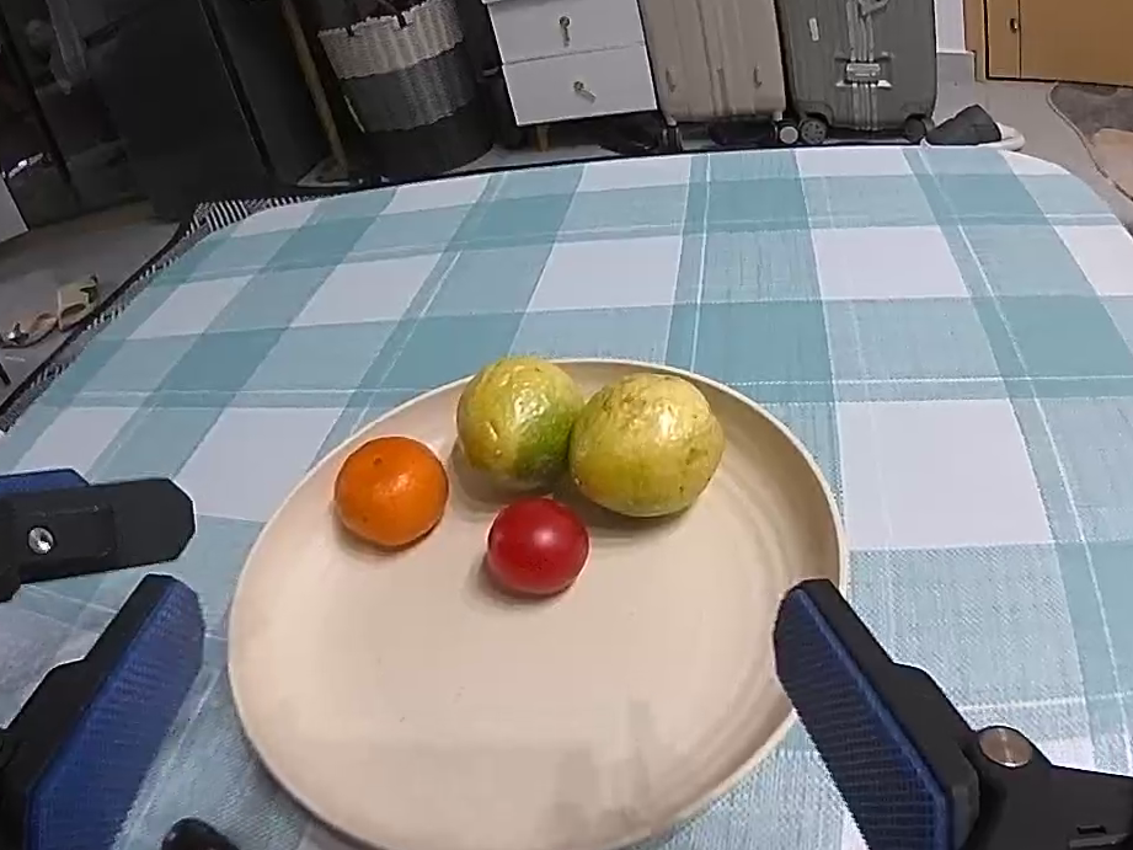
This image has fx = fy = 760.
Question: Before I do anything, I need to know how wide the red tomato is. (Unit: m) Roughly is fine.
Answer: 0.03

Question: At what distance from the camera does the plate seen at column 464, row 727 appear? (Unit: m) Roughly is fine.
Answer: 0.21

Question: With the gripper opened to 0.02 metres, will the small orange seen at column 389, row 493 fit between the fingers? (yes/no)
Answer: No.

